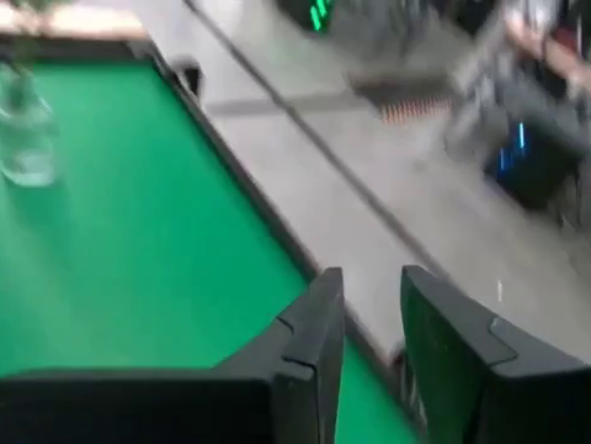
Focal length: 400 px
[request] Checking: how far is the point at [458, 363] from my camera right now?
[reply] About 0.07 m.
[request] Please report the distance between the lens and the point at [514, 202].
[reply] About 2.60 m.
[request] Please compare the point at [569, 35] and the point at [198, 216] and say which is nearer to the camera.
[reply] The point at [198, 216].
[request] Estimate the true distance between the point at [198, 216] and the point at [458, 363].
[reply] About 0.52 m.
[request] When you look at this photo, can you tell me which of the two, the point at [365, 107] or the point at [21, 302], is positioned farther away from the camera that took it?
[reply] The point at [365, 107].
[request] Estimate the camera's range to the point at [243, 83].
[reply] About 2.54 m.
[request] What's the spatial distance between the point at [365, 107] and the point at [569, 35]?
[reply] About 1.41 m.
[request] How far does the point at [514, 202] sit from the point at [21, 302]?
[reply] About 2.80 m.
